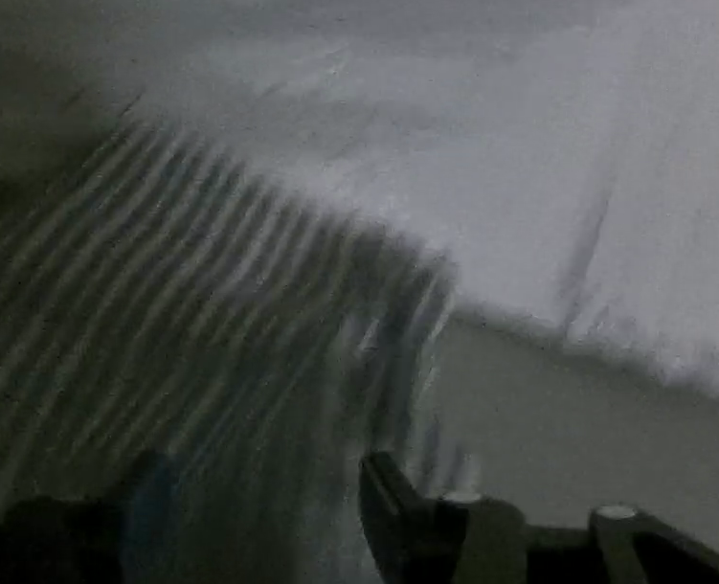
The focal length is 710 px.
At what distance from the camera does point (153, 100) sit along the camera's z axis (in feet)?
0.91

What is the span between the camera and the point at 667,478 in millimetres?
390

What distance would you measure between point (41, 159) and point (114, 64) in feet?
0.18

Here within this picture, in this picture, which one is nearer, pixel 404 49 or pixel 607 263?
pixel 404 49

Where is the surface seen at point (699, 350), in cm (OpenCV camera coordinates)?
(22.3, 3.8, 42.7)

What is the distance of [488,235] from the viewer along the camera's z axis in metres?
0.36

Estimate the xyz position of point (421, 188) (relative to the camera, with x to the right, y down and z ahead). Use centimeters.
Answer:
(3.0, -5.0, 34.1)

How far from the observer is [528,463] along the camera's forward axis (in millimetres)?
348

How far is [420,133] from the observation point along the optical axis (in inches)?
12.57

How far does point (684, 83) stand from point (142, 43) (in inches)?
9.98

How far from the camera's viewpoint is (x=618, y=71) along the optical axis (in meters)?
0.31

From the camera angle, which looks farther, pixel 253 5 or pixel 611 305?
pixel 611 305

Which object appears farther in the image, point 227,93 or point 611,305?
point 611,305

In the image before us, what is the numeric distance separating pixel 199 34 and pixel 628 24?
0.626ft

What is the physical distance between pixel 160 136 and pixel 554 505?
0.26 meters

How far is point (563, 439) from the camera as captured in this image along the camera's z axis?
373 mm

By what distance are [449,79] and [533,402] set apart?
0.596ft

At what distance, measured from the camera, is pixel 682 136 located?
1.097 feet

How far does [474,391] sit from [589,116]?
150 mm

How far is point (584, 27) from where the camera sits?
0.29 meters

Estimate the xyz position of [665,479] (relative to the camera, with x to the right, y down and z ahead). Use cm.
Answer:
(18.5, 11.0, 38.7)
